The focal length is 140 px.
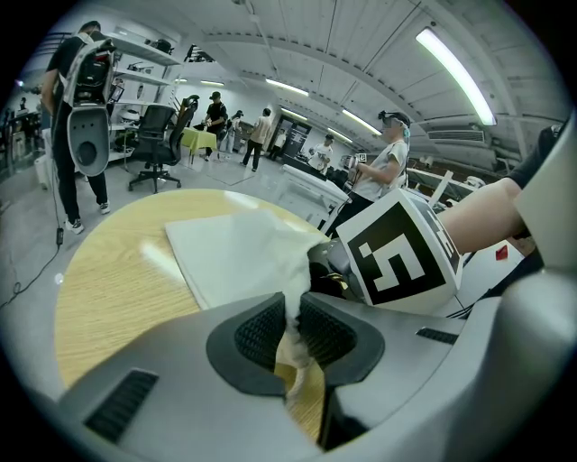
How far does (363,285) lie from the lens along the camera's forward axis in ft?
0.32

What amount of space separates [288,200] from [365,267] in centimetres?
108.3

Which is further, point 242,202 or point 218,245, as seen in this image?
point 242,202

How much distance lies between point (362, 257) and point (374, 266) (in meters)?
0.01

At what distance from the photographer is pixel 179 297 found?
0.14m

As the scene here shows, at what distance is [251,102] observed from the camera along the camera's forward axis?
4112mm

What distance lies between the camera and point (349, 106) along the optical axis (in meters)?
3.06

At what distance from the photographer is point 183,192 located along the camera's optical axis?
0.995 ft

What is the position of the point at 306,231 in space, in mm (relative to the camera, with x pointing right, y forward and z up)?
(58, 445, -11)

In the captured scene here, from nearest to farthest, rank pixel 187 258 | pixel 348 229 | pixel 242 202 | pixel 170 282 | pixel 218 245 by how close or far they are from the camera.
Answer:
pixel 348 229, pixel 170 282, pixel 187 258, pixel 218 245, pixel 242 202

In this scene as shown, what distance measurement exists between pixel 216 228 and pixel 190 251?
2.81 inches

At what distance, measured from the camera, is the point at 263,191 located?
8.761 ft

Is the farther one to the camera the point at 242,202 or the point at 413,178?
the point at 413,178

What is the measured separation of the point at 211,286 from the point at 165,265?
8.3 centimetres

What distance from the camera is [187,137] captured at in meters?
2.04

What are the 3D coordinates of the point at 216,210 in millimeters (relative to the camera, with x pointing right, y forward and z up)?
(-181, 318, 44)

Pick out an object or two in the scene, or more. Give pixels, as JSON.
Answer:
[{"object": "white cloth bag", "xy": [237, 252]}]

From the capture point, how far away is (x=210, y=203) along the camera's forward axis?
326mm
